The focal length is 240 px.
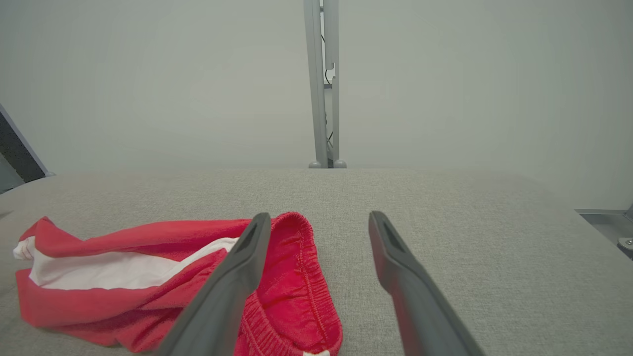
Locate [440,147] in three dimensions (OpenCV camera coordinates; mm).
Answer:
(353, -145, 684)

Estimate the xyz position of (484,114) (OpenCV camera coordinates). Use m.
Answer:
(0.438, -0.216, 0.619)

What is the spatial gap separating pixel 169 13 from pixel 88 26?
0.225 meters

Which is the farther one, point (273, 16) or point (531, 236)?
point (273, 16)

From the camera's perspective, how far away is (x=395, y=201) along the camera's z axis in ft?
1.108

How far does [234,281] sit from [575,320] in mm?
281

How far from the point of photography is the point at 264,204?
34.2cm

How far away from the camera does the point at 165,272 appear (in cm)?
19.5

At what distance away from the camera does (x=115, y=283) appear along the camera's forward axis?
19.4cm

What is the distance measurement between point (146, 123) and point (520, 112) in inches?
40.80

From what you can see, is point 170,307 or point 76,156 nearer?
point 170,307

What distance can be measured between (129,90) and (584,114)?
1.217m

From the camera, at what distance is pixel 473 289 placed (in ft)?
0.720

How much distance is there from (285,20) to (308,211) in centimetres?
48.5

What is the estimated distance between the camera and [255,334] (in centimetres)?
15.6

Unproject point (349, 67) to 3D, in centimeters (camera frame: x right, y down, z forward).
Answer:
(8.3, -32.2, 59.8)

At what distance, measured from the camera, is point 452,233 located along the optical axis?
0.280 meters

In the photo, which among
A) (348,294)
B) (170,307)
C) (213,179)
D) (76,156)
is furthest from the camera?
(76,156)

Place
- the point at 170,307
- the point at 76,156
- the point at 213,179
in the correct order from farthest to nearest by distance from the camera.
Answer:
the point at 76,156 → the point at 213,179 → the point at 170,307

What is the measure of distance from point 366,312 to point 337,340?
49mm

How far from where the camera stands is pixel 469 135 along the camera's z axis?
25.78 inches

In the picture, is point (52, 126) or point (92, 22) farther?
point (52, 126)

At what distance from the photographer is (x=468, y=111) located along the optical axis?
620 mm
